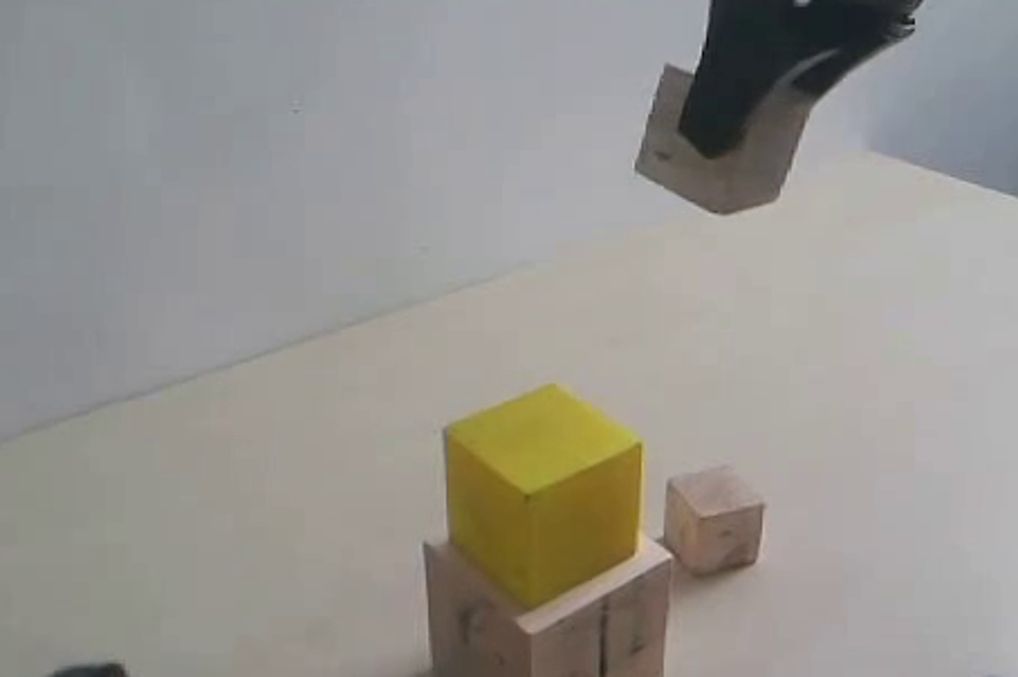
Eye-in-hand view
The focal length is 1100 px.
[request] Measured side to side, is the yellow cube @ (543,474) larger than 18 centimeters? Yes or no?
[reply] No.
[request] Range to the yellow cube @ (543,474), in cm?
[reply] Relative to the camera, the yellow cube @ (543,474) sits at a depth of 42.8 centimeters.
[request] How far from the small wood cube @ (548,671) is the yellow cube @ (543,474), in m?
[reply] Going straight from the yellow cube @ (543,474) to the small wood cube @ (548,671) covers 0.088 meters.
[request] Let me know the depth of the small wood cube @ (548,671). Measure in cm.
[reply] The z-distance from the camera to the small wood cube @ (548,671) is 45.8 centimeters.
